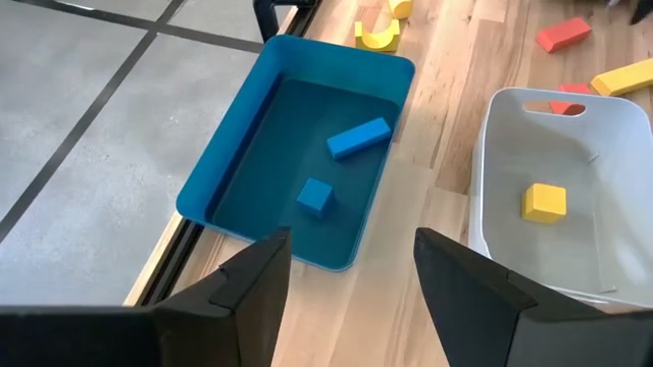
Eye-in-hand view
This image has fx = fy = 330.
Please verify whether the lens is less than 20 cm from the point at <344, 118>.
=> Nope.
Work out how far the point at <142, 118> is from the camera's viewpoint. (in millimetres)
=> About 1530 mm.
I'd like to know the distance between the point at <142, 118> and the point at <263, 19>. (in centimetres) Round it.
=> About 126 cm.
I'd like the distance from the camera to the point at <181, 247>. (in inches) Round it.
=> About 14 in.
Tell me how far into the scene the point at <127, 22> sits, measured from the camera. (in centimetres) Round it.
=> About 186 cm.
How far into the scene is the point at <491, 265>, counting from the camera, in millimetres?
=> About 77 mm.
